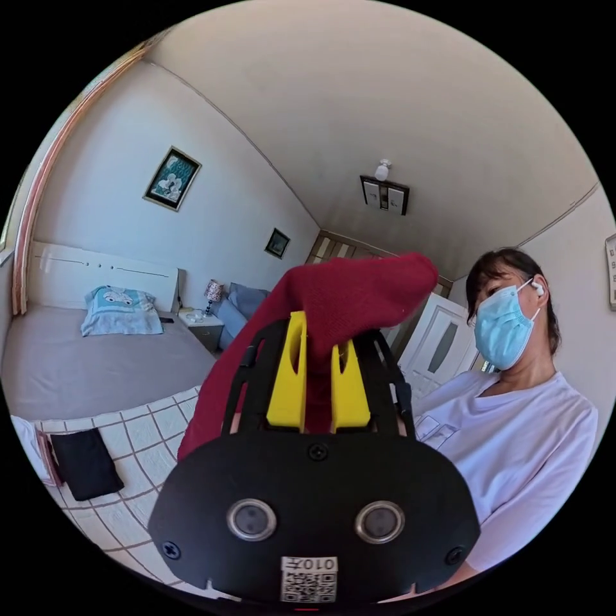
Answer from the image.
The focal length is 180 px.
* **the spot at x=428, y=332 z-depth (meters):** 2.09
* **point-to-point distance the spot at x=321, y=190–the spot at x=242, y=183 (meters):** 1.41
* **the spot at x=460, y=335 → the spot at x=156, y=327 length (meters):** 3.49
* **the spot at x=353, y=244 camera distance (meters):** 4.48
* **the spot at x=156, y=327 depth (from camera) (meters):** 1.38
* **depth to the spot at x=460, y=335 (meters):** 1.83
